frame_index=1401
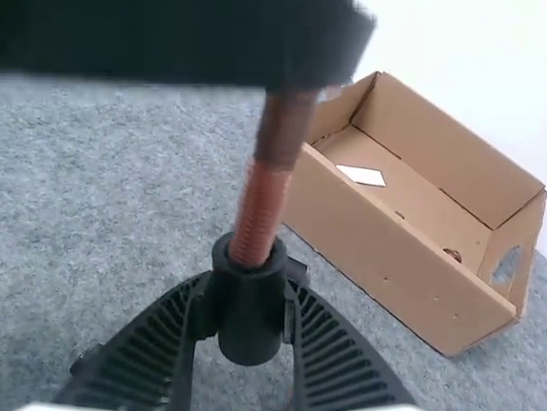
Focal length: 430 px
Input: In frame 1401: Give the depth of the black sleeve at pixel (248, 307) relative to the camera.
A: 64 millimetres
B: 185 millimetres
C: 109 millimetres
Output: C
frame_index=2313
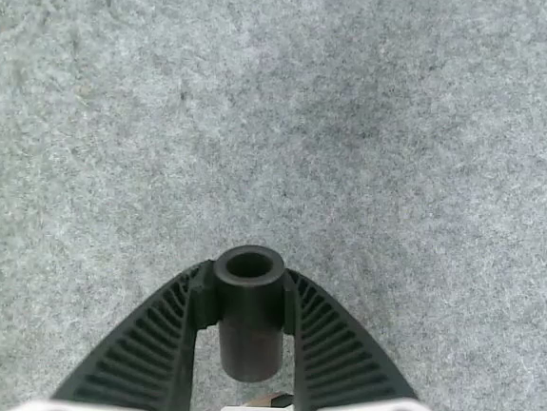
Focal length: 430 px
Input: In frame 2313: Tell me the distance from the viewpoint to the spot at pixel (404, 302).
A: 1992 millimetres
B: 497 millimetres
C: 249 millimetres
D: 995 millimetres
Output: C
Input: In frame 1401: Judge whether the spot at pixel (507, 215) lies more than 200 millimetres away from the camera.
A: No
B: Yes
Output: B
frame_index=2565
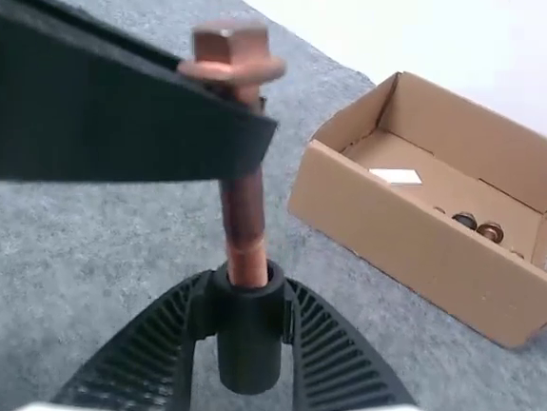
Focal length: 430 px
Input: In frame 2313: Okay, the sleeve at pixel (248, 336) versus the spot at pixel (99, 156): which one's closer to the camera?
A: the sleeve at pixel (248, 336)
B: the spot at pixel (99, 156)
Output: A
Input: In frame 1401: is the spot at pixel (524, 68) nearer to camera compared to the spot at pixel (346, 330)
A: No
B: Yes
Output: A
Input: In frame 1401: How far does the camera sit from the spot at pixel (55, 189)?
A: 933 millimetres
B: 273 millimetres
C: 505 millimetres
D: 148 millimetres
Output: B
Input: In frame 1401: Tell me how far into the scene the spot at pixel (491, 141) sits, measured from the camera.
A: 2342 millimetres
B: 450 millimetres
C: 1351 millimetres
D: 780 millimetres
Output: B
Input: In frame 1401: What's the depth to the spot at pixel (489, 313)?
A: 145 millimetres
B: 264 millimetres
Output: B
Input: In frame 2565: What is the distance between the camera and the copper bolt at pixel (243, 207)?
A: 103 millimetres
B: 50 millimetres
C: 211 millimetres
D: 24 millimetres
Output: A
